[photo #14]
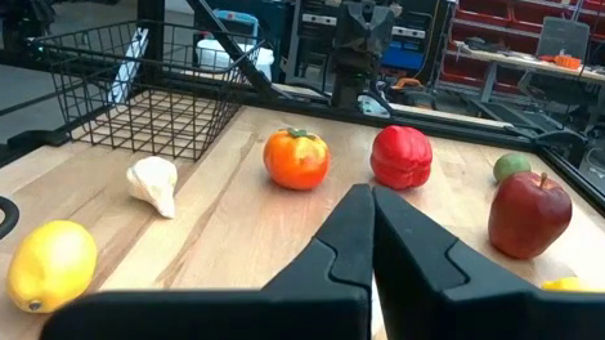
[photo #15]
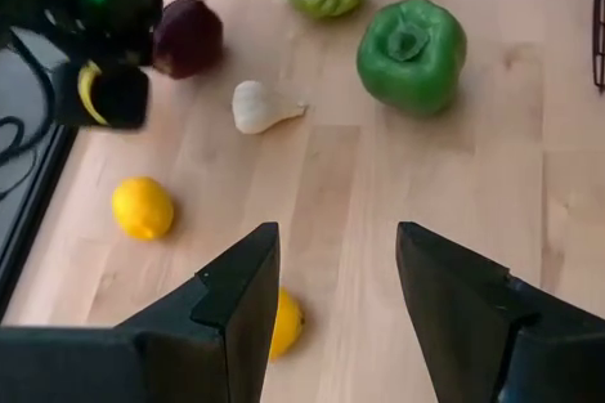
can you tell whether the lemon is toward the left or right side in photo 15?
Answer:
left
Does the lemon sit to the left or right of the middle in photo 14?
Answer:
left
